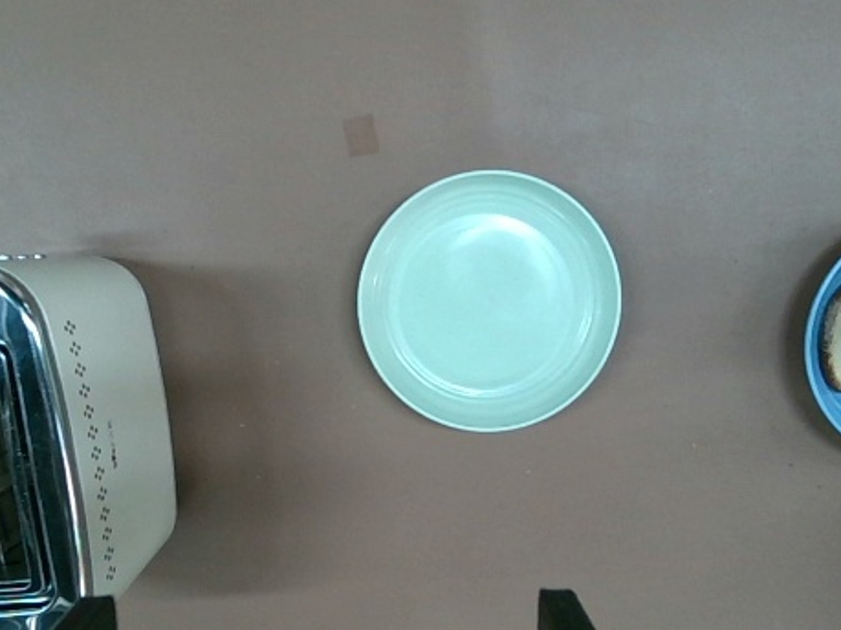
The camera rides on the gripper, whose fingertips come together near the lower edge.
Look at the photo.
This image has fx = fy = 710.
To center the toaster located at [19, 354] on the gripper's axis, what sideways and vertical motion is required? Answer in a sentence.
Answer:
The sideways and vertical offset from the gripper's axis to the toaster located at [19, 354] is 19.0 centimetres left and 3.4 centimetres up.
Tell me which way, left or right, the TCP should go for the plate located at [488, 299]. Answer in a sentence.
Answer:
The side of the gripper that the plate located at [488, 299] is on is the right.
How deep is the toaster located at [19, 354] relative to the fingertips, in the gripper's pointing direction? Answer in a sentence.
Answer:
The remaining forward travel before the fingers are even with the toaster located at [19, 354] is 23.3 centimetres.
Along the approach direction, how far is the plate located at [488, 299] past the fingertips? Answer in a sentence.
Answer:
Depth-wise, along the approach, the plate located at [488, 299] lies in front of the fingers by 39.6 centimetres.
